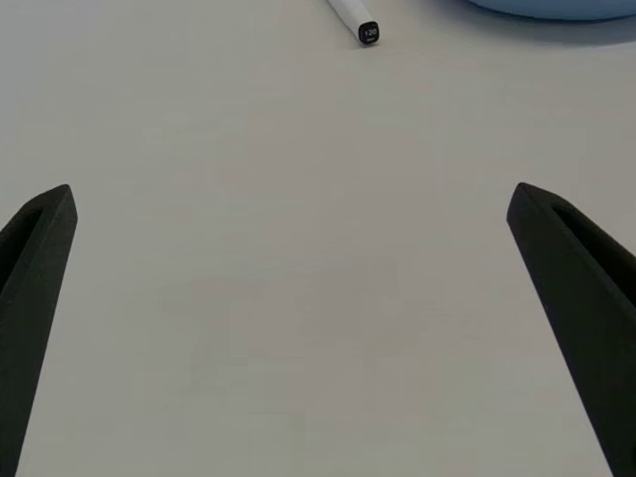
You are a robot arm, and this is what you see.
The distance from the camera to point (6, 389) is three inches.
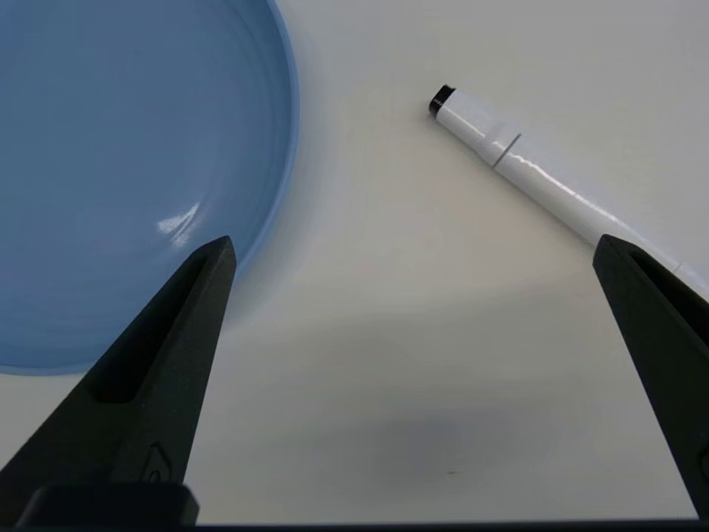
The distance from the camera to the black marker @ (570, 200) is seven inches.
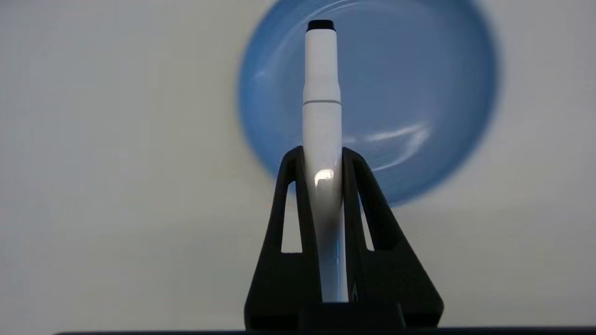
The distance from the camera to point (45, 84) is fourteen inches.
